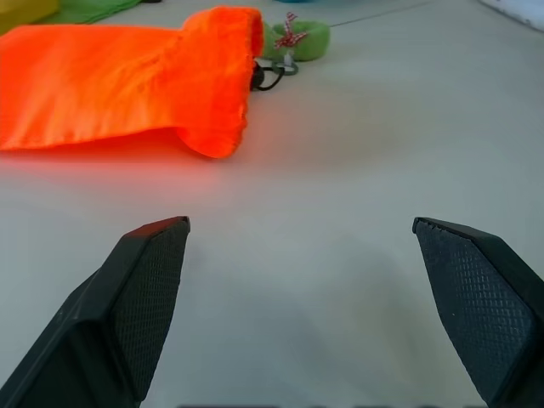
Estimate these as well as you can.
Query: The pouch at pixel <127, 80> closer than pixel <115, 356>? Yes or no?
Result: no
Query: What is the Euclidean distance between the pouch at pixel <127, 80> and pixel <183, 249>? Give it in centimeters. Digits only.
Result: 12.7
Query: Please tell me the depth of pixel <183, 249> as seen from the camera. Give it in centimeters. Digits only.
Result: 9.9
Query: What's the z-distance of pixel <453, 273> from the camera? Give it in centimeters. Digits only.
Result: 8.2
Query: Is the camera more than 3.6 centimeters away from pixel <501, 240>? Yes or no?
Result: yes
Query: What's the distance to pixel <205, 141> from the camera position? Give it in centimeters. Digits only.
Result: 17.4
